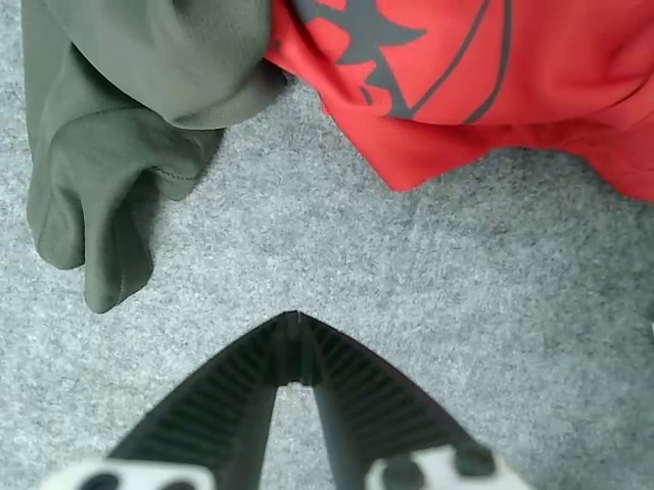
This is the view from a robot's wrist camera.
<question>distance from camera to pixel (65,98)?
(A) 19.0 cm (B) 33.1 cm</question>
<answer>(A)</answer>
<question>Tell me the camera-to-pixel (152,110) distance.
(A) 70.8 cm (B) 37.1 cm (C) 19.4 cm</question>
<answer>(C)</answer>
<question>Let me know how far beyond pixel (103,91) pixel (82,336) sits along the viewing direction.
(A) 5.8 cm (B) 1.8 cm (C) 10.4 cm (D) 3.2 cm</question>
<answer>(A)</answer>
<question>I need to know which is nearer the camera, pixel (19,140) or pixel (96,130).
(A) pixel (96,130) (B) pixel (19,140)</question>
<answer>(A)</answer>
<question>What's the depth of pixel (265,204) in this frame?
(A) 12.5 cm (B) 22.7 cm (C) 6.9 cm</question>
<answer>(B)</answer>
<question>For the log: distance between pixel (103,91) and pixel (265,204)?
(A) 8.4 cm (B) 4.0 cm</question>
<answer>(A)</answer>
